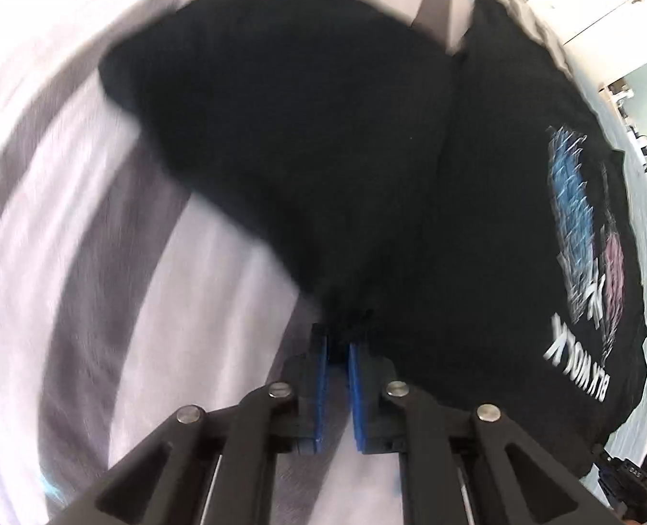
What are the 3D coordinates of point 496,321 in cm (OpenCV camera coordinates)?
(9.3, 3.3, 13.8)

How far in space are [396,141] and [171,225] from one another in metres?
0.117

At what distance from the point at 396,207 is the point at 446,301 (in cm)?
5.2

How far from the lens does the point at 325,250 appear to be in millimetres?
123

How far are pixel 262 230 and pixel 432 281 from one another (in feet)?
0.270

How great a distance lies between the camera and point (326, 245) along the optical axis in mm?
123

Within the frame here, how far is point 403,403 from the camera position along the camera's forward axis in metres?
0.069

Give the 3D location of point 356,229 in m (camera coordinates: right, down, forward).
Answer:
(0.014, -0.014, 0.126)

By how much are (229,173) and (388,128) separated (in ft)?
0.275

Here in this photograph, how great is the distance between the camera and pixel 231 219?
0.410 ft

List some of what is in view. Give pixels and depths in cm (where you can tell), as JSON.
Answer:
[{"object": "black sweatshirt", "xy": [345, 156], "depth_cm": 13.2}, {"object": "striped bedsheet", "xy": [81, 228]}]

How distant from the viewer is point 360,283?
0.404ft

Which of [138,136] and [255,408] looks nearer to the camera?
[255,408]

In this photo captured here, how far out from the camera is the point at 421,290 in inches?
5.18

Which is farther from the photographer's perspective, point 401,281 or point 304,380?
point 401,281

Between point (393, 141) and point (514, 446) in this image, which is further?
point (393, 141)

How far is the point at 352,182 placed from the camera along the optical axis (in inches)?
5.09

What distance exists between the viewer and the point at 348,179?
5.09 inches
